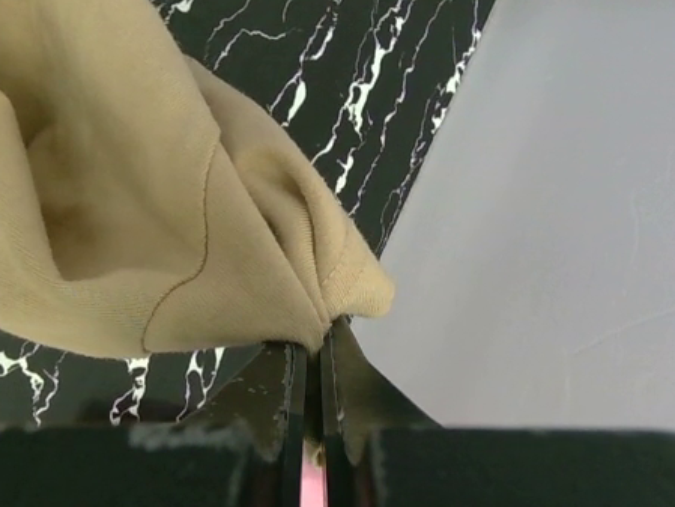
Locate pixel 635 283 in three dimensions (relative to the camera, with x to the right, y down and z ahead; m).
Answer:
(0.215, 0.022, 0.431)

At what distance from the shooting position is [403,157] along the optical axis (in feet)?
1.56

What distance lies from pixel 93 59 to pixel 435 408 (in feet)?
0.39

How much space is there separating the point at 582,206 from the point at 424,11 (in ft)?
0.65

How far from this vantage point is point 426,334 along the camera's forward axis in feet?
1.69

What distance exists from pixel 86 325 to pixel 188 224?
0.100 feet

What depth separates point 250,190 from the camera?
13.1cm

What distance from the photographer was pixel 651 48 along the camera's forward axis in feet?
1.57

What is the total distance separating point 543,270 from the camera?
18.65 inches

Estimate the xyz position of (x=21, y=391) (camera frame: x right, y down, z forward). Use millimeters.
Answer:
(-167, 73, 305)

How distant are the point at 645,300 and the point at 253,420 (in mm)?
415

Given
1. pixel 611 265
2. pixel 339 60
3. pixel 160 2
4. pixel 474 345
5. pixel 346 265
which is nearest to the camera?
pixel 346 265

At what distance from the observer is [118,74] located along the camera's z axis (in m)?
0.14

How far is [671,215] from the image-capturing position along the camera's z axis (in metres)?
0.43

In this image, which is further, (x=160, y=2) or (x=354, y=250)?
(x=160, y=2)

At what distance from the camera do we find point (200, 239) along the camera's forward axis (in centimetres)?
12.7

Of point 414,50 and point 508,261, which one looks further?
point 508,261

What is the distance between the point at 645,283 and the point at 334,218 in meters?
0.37

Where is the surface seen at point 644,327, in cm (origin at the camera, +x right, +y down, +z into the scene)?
(21.5, 5.2, 41.9)

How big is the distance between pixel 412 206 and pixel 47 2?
1.266 feet

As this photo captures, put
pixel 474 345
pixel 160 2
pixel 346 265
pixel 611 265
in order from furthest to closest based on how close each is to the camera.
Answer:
pixel 474 345 > pixel 611 265 > pixel 160 2 > pixel 346 265

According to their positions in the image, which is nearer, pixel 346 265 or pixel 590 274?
pixel 346 265

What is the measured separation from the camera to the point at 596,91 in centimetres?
49.5
